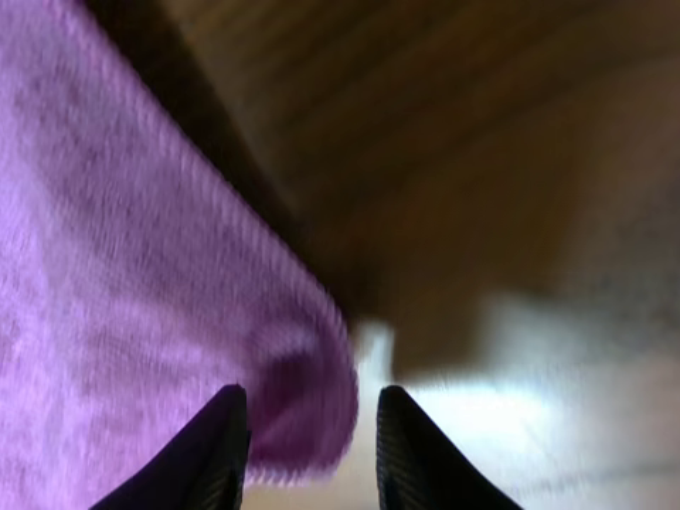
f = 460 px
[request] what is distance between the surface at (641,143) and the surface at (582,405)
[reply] about 52mm
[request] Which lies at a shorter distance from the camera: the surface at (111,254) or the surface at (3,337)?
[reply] the surface at (111,254)
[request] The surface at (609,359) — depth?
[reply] about 92mm
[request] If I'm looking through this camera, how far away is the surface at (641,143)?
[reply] about 78mm
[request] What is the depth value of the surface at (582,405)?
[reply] about 96mm
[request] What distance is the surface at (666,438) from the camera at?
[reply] about 96mm
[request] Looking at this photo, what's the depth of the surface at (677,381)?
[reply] about 91mm
